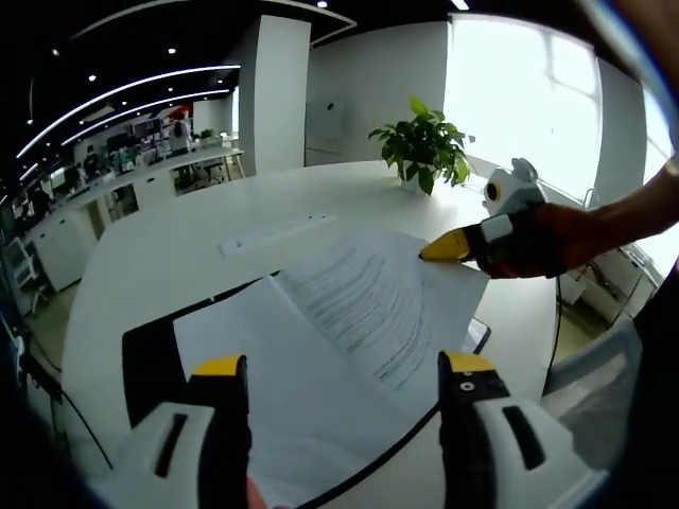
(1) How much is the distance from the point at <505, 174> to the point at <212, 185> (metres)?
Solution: 4.2
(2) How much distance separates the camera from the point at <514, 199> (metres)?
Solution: 0.2
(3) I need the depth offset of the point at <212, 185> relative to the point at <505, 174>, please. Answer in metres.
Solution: 3.2
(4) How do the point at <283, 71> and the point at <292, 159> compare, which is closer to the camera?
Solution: point at <283, 71>
